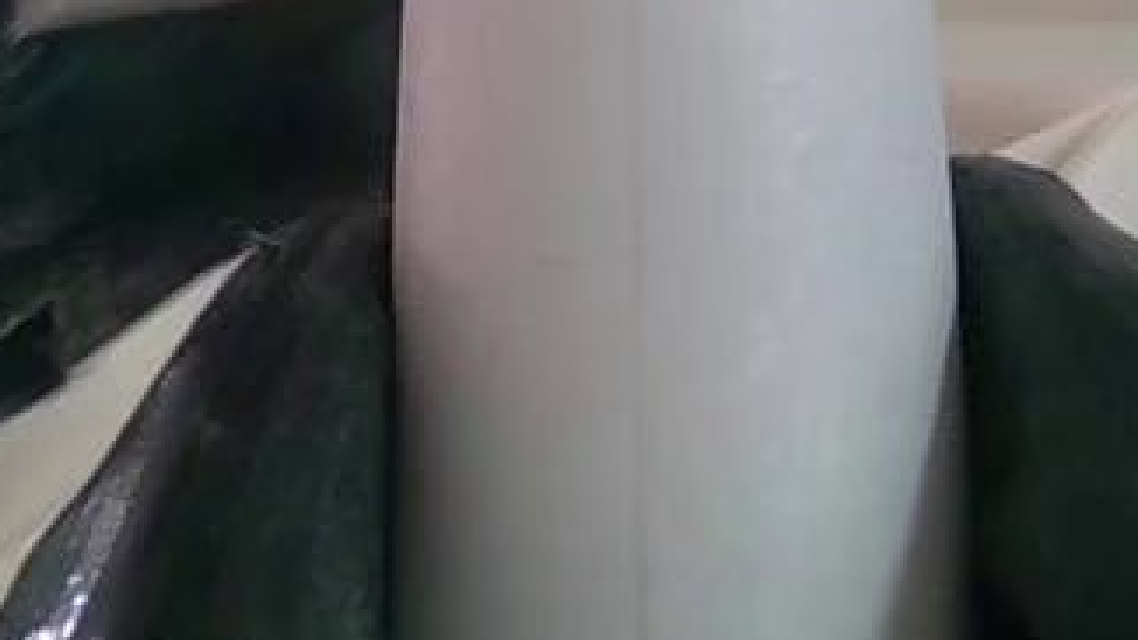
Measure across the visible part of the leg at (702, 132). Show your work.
Real span ~ 3.0 cm
Opposite edges: (400, 132), (940, 132)
Apparent span = 940 - 400 = 540 px
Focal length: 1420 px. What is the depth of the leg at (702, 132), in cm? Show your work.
Distance from the camera = focal length * real span / apparent span = 1420 * 3.0 / 540 = 7.9 cm
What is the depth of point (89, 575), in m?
0.061
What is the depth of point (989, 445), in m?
0.070
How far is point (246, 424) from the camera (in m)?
0.067
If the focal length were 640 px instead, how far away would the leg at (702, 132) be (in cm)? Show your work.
Distance from the camera = focal length * real span / apparent span = 640 * 3.0 / 540 = 3.6 cm
